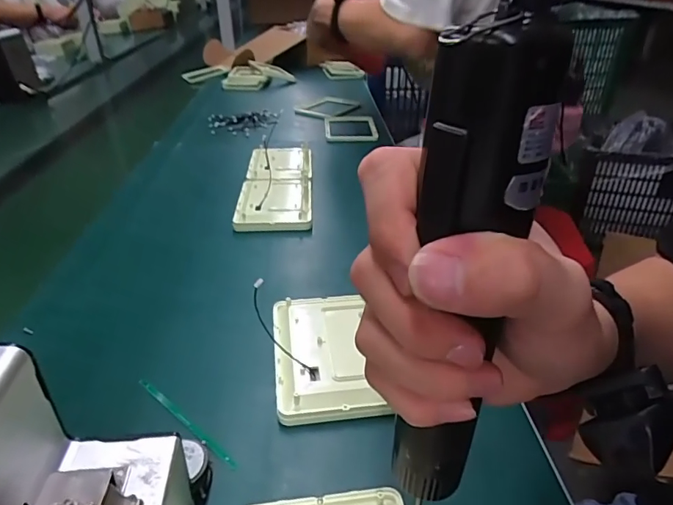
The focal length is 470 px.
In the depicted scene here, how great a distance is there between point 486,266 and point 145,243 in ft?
1.674

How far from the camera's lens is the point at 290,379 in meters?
0.362

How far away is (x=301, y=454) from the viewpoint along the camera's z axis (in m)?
0.326

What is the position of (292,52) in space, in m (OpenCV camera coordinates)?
(-0.129, -0.586, 1.381)

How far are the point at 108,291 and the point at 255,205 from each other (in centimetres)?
20.2

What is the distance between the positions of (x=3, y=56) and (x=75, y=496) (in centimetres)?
124.1

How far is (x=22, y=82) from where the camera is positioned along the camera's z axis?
1.110m

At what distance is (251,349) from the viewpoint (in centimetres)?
41.7

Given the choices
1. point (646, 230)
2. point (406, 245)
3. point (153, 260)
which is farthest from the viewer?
point (646, 230)

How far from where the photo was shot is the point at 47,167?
139.9cm

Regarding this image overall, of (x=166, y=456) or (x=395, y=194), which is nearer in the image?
(x=395, y=194)

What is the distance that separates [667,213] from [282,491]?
6.006 feet

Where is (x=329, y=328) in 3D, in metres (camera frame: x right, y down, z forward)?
(-0.006, 0.065, 0.406)

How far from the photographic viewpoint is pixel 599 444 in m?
0.224

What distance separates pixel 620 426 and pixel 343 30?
0.709 meters

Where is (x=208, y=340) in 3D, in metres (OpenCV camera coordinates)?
(-0.117, 0.080, 0.432)

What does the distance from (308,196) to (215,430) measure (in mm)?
365

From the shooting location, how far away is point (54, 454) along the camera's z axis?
23.4 cm

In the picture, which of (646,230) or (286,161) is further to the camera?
(646,230)

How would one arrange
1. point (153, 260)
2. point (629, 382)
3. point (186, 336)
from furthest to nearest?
point (153, 260)
point (186, 336)
point (629, 382)

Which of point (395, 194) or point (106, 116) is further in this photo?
point (106, 116)

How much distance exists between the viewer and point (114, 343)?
0.419 m

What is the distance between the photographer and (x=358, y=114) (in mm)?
1001
